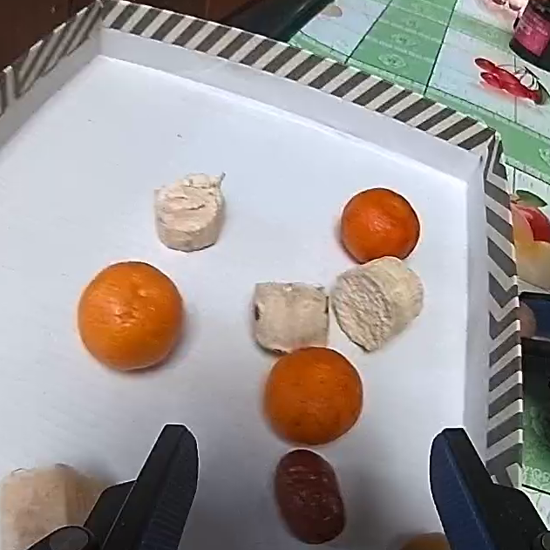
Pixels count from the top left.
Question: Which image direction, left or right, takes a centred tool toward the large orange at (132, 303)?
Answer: Left.

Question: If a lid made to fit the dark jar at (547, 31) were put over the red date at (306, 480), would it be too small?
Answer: No.

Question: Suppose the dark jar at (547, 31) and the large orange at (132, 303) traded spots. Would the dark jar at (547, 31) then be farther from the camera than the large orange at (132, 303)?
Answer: No.

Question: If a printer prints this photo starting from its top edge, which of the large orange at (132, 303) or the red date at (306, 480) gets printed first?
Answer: The large orange.

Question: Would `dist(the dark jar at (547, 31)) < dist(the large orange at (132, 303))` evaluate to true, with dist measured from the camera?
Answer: No.

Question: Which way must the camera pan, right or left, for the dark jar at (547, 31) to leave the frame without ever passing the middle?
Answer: Left.

